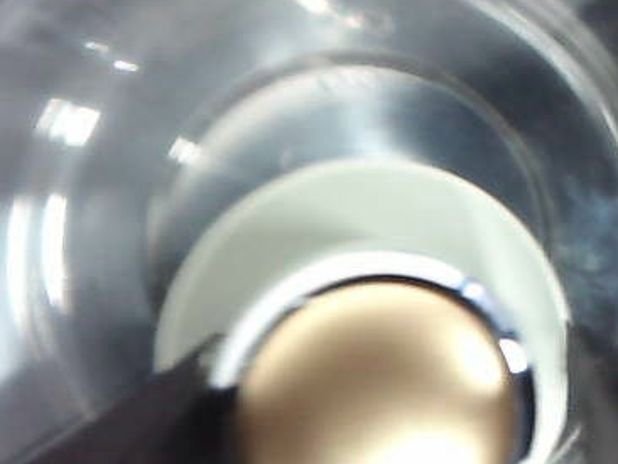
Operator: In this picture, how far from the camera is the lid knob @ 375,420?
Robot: about 4.2 in
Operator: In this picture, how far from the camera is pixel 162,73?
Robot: about 8.9 in
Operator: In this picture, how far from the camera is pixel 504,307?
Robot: about 4.3 in
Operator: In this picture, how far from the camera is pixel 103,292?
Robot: about 9.9 in
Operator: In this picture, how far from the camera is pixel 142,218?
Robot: about 10.2 in
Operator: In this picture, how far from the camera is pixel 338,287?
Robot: about 4.2 in
